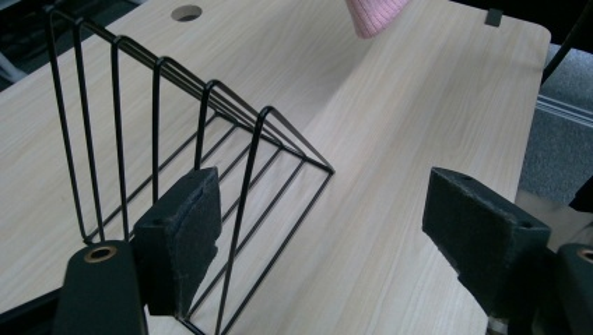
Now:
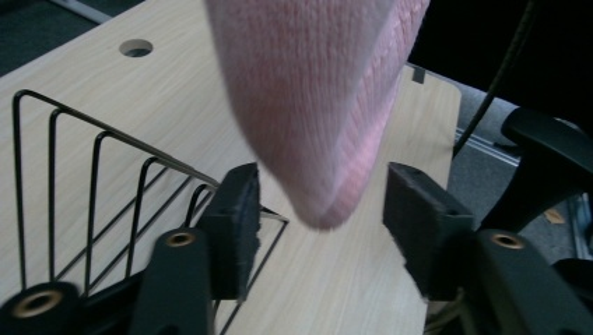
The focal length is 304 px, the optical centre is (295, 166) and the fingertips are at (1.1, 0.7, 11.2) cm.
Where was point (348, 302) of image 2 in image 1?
[400, 258]
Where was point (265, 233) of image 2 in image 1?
[305, 188]
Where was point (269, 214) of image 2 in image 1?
[312, 164]
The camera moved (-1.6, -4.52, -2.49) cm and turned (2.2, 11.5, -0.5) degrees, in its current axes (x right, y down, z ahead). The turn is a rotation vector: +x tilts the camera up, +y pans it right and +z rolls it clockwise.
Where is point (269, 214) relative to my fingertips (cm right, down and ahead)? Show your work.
In image 1: (312, 164)
Lens distortion: small
With the camera's turn undone = (312, 164) rotated by (-2.2, -11.5, 0.5) degrees = (251, 176)
Parallax in y = 176 - 214 = -38 px
Pixels from centre = 176 - 166 = 10 px
Depth = (focal length · move down - pixels from centre · move ahead) / parallax = (304 · (-4.52) - 10 · (-2.49)) / (-38) = (-1374.08 - (-24.9)) / (-38) = -1349.18 / (-38) = 35.5 cm
Right of the camera = (x - centre x) · depth / focal length = (269 - 295) · 35.5 / 304 = -3.0 cm
Down from the camera = (y - centre y) · depth / focal length = (214 - 166) · 35.5 / 304 = 5.6 cm
From the fingertips = (right, down, depth) - fingertips = (-3.0, 5.6, 35.5) - (1.1, 0.7, 11.2) = (-4.1, 4.9, 24.3) cm
If I closed now, would that point be between the fingertips? no
